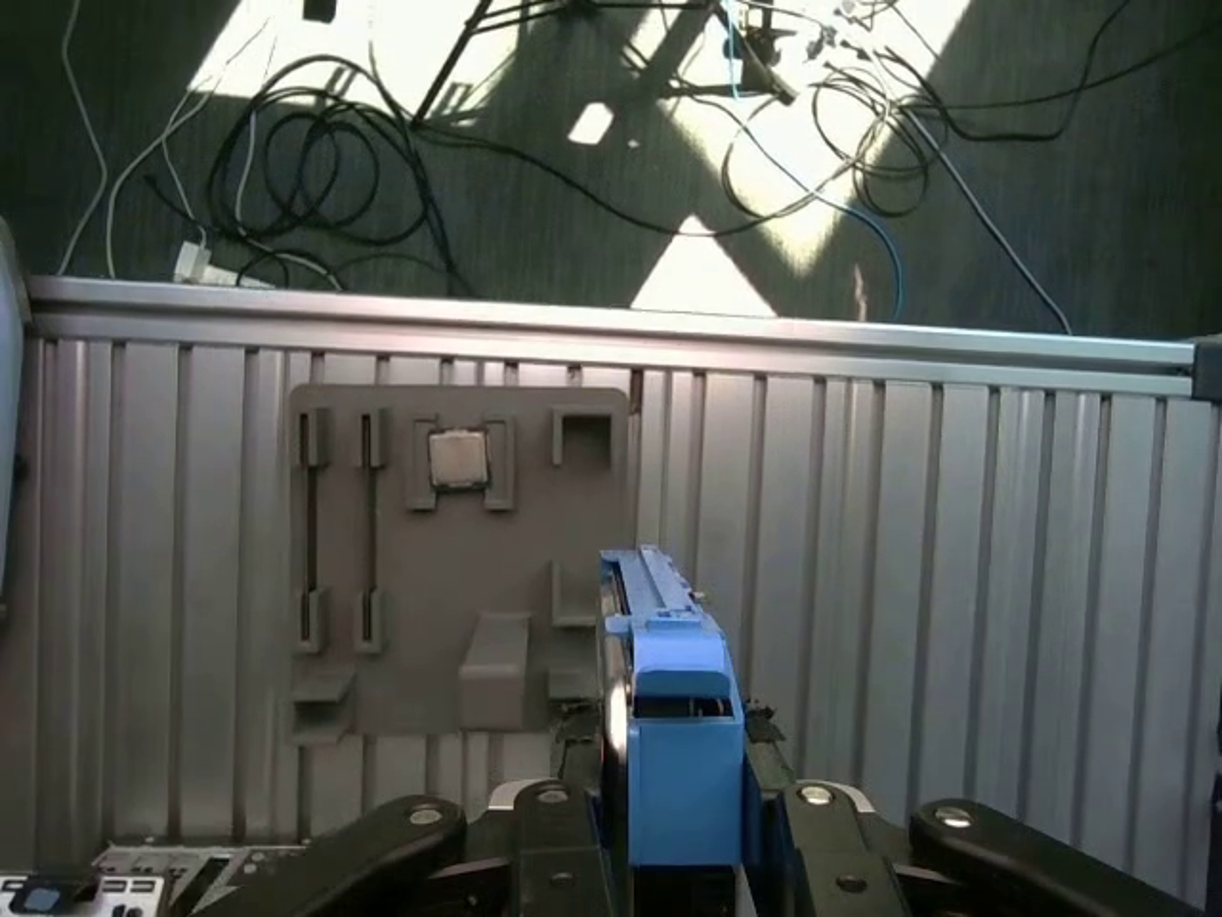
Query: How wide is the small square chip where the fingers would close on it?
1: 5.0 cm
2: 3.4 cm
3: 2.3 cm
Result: 2
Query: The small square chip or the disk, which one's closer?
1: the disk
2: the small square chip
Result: 1
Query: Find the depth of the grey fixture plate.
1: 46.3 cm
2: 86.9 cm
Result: 1
